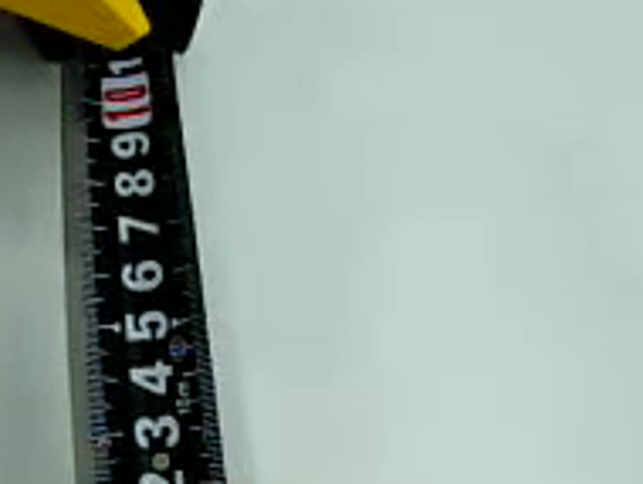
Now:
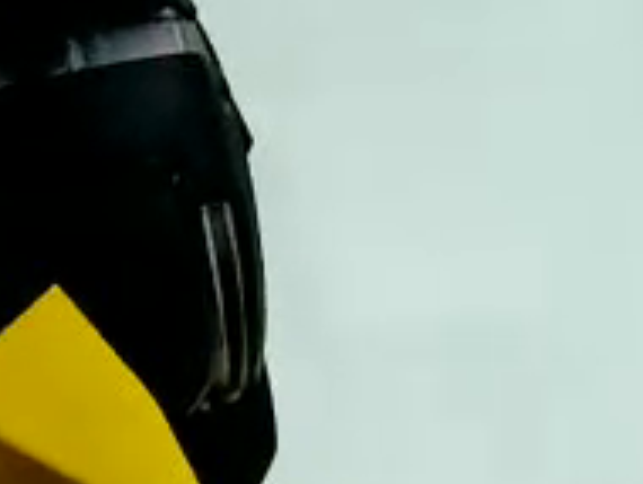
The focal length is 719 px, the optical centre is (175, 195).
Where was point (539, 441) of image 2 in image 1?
[471, 68]
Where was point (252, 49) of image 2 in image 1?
out of view
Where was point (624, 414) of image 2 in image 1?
[557, 74]
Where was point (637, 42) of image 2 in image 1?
out of view
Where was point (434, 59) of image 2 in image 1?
out of view
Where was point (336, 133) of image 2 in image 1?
out of view
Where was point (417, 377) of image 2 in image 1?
out of view
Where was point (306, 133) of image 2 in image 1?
out of view
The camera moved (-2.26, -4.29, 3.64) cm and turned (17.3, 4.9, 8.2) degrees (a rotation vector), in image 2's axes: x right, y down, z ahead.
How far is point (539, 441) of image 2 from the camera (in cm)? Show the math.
Match in image 1: (471, 68)
Lens distortion: too large to triangulate
Depth by eye ≈ 13.5 cm
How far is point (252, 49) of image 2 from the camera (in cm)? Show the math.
Match in image 1: out of view, so can't triangulate
Depth by eye ≈ 21.8 cm
